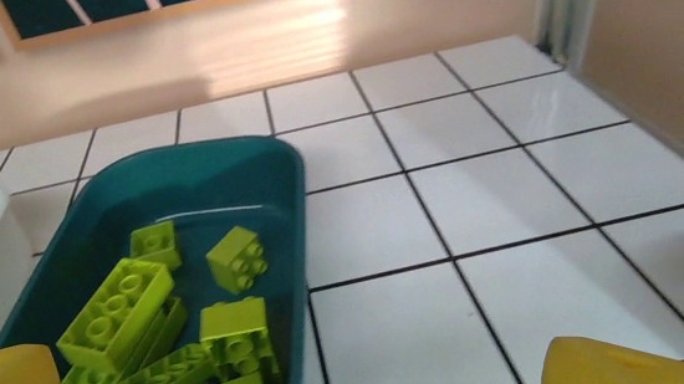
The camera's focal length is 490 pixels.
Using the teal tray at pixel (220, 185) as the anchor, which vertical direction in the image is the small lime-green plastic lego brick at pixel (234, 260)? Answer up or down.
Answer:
down
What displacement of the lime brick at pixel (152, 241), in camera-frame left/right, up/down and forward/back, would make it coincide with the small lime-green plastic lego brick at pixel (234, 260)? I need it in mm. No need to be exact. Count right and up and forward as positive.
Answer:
(65, -7, -42)
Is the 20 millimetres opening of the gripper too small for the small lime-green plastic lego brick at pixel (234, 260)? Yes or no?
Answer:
yes
